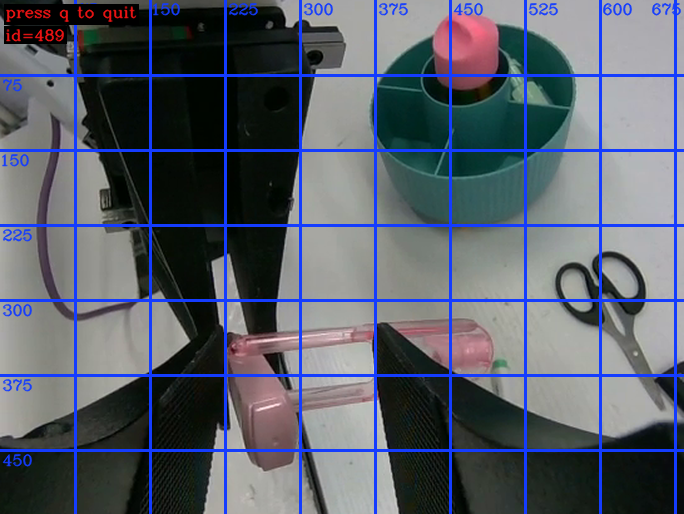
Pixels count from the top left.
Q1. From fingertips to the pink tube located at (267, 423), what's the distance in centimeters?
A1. I'd put it at 3.3 cm.

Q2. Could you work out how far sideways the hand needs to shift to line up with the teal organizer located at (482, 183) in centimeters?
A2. 12.6 cm to the right to line up with the teal organizer located at (482, 183).

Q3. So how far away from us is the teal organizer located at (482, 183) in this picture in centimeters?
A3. Somewhere near 34.5 cm.

